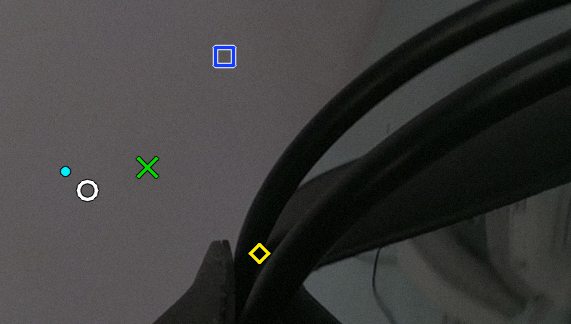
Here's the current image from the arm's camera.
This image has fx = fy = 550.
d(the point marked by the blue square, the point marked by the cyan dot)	22.4 cm
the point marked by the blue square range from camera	62.8 cm
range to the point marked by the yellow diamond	11.2 cm
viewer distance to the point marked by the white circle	63.3 cm
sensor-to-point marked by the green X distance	65.2 cm
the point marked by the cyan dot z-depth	61.4 cm
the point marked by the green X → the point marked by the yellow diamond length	56.3 cm
